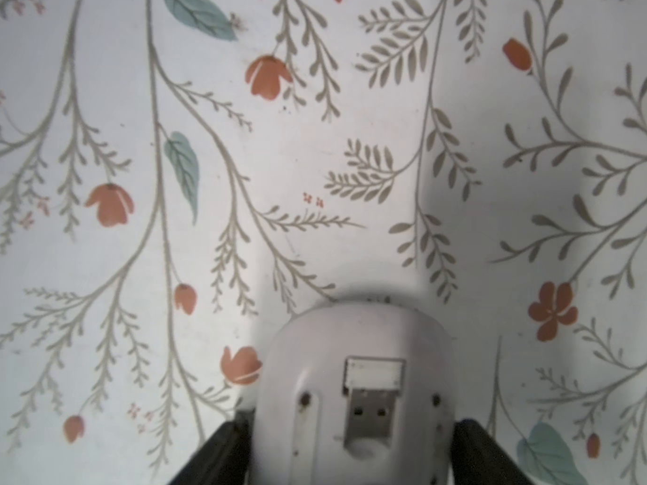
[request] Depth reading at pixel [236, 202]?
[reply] 0.097 metres
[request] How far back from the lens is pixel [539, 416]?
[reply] 0.102 metres
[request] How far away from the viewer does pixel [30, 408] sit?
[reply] 0.095 metres
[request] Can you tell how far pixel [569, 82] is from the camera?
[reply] 0.102 metres
